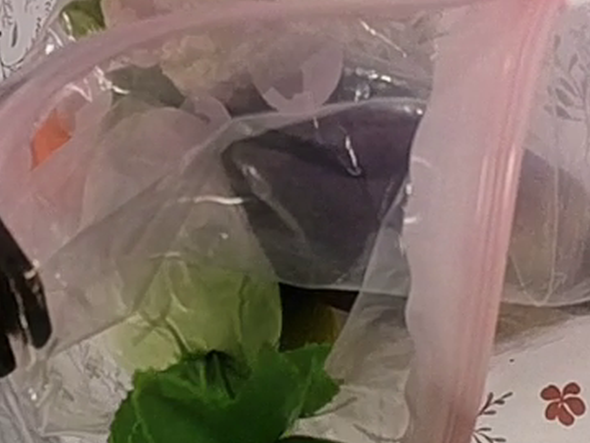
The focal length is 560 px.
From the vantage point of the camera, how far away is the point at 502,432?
194 millimetres

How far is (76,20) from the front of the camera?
0.173 m

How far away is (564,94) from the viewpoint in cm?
19.2

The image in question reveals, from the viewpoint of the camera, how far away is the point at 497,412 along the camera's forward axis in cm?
19.6

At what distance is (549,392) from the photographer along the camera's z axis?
186 millimetres

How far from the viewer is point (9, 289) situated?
0.059 metres

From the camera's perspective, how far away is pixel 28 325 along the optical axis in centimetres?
6.2

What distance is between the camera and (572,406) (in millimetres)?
180
